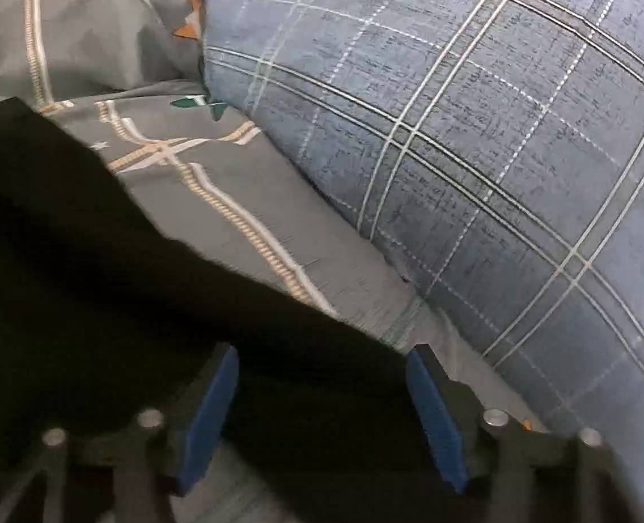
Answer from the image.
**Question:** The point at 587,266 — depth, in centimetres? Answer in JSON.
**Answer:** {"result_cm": 18.9}

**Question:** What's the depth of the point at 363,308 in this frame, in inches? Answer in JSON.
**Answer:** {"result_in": 8.8}

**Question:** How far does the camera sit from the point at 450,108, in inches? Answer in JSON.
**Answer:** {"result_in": 8.8}

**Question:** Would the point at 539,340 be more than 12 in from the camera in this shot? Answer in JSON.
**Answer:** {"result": false}

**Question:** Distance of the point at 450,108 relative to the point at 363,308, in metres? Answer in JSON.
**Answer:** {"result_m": 0.156}

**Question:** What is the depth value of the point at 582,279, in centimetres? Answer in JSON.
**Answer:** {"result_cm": 19.2}

